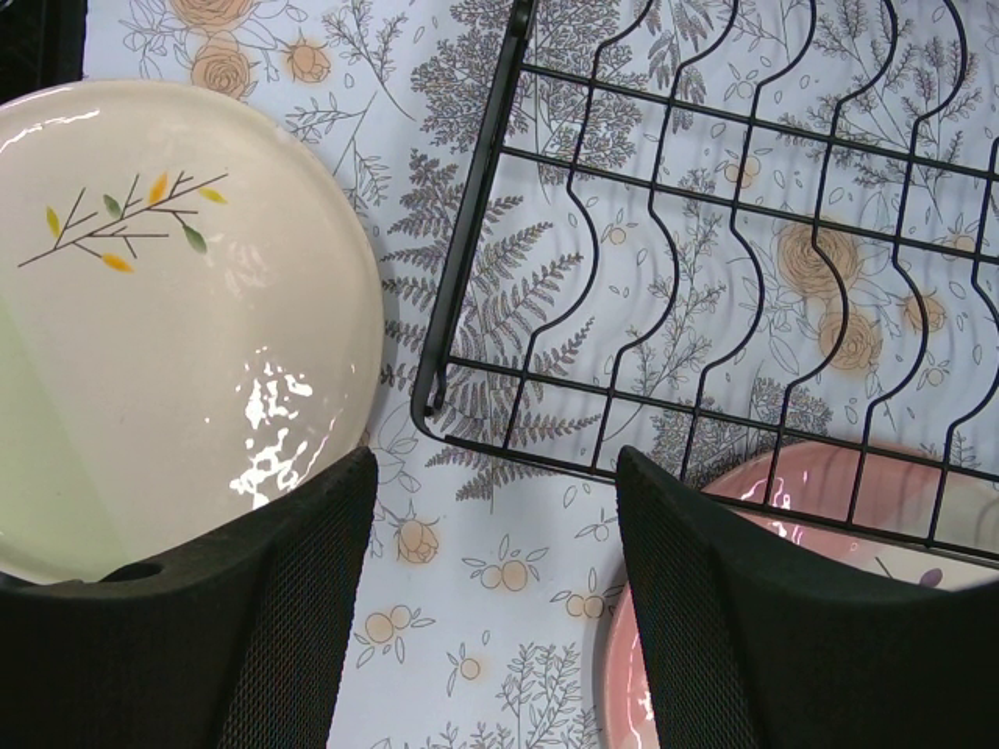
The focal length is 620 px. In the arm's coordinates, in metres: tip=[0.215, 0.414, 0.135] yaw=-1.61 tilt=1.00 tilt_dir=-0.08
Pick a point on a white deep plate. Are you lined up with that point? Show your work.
White deep plate: at (192, 295)
Going straight down, the gripper lands at: (483, 460)
Offset right in the image ≈ -0.123 m
Offset up in the image ≈ 0.069 m
Image right, in the arm's axes = (cos(yaw), sin(yaw)) = (cos(-1.61), sin(-1.61)) = (-0.039, -0.999)
Image up, in the arm's axes = (-sin(yaw), cos(yaw)) = (0.999, -0.039)
Move = offset right × image right + offset up × image up = -0.123 × (-0.039, -0.999) + 0.069 × (0.999, -0.039) = (0.074, 0.120) m
Target = tip + move = (0.215, 0.414) + (0.074, 0.120) = (0.289, 0.534) m
Length of the move = √(0.074² + 0.120²) = 0.141 m
Lined up (within 0.02 m)? 0.141 ≥ 0.02, so no
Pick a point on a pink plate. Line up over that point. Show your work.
Pink plate: at (814, 479)
Going straight down, the gripper lands at: (483, 460)
Offset right in the image ≈ 0.139 m
Offset up in the image ≈ -0.009 m
Image right, in the arm's axes = (cos(yaw), sin(yaw)) = (cos(-1.61), sin(-1.61)) = (-0.039, -0.999)
Image up, in the arm's axes = (-sin(yaw), cos(yaw)) = (0.999, -0.039)
Move = offset right × image right + offset up × image up = 0.139 × (-0.039, -0.999) + (-0.009) × (0.999, -0.039) = (-0.014, -0.139) m
Target = tip + move = (0.215, 0.414) + (-0.014, -0.139) = (0.201, 0.275) m
Length of the move = √((-0.014)² + (-0.139)²) = 0.140 m
Lined up already (within 0.02 m)? 0.140 ≥ 0.02, so no
